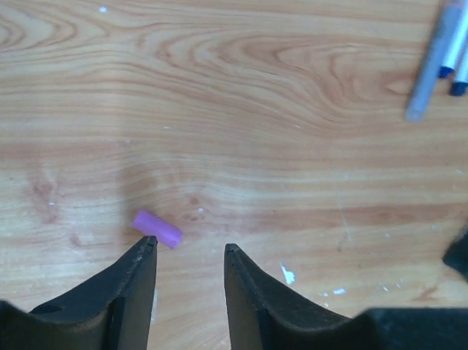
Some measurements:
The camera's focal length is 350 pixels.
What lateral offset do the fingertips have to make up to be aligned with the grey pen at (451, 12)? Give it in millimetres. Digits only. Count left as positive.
-177
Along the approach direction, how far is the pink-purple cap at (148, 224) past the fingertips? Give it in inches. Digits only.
1.9
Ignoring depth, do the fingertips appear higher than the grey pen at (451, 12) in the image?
no
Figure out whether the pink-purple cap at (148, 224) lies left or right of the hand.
left
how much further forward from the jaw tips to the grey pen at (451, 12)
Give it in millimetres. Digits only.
176
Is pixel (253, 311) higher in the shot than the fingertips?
no
